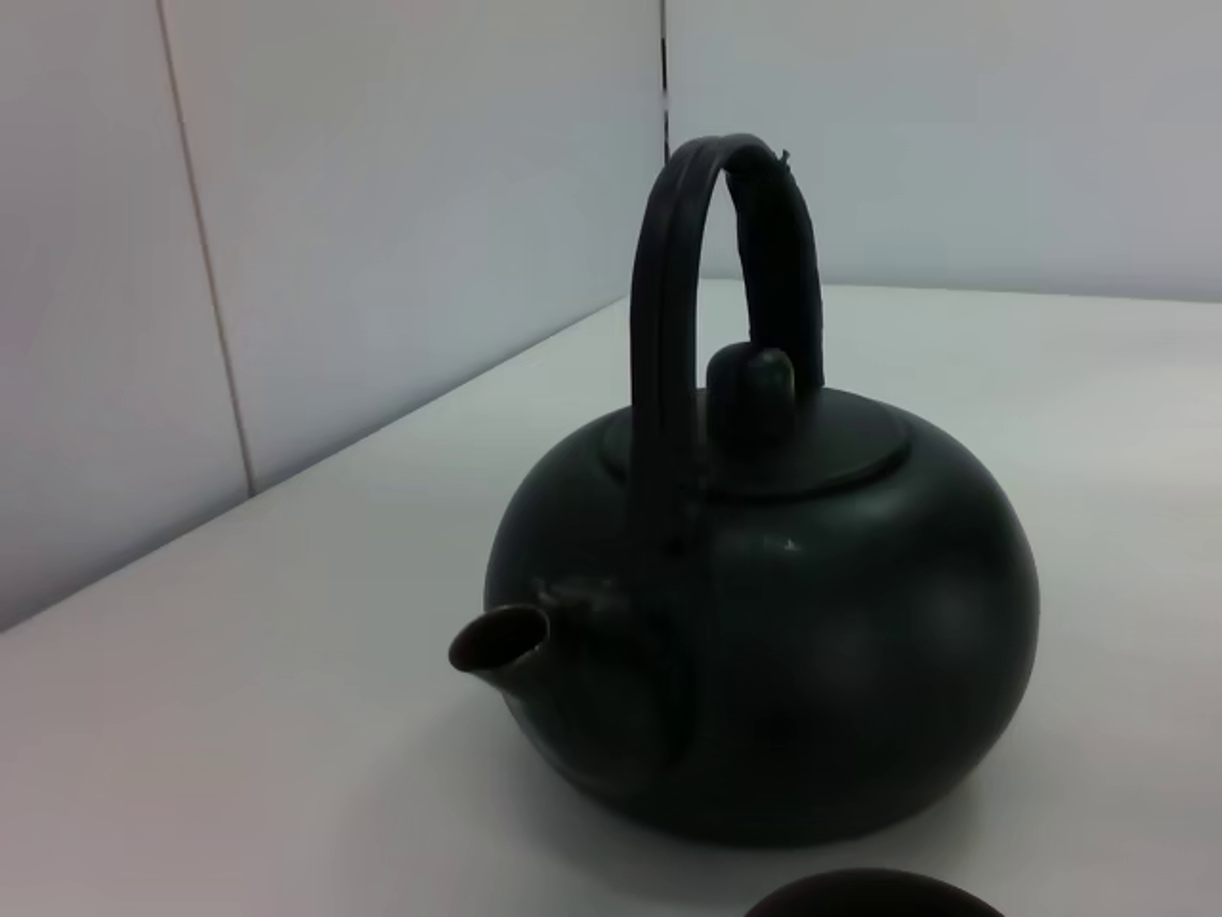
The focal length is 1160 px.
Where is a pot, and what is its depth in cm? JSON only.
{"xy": [804, 629], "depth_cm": 23.6}
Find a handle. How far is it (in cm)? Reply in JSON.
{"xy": [781, 268], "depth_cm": 30.0}
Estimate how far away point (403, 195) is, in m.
0.574
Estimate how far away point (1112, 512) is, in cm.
42.5
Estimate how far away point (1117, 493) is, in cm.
43.9
